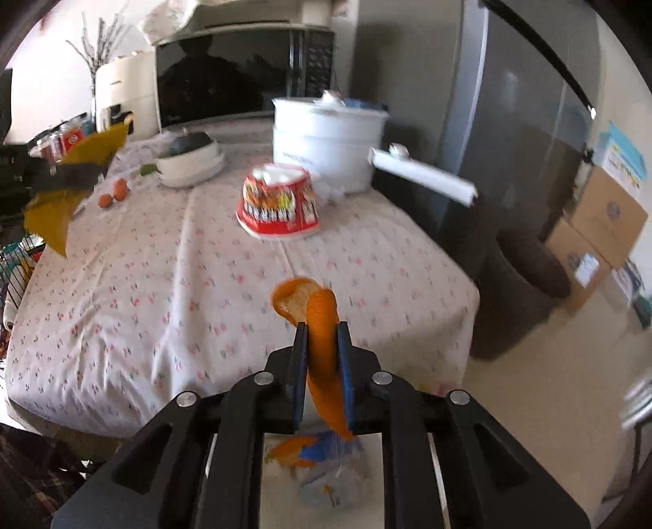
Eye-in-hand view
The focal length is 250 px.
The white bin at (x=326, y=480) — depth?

33.8 cm

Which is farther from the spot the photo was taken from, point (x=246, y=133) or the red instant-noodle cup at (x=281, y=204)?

Point (x=246, y=133)

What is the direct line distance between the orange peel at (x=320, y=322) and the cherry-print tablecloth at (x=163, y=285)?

26.9 cm

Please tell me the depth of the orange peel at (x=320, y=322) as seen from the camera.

11.5 cm

